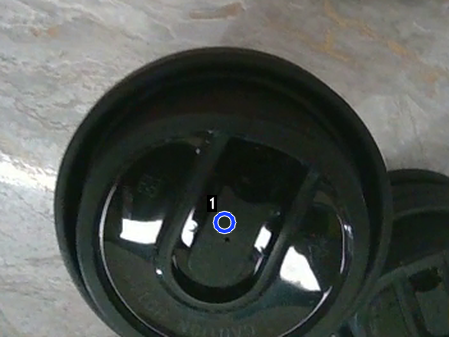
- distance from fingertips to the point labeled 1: 0.9 inches
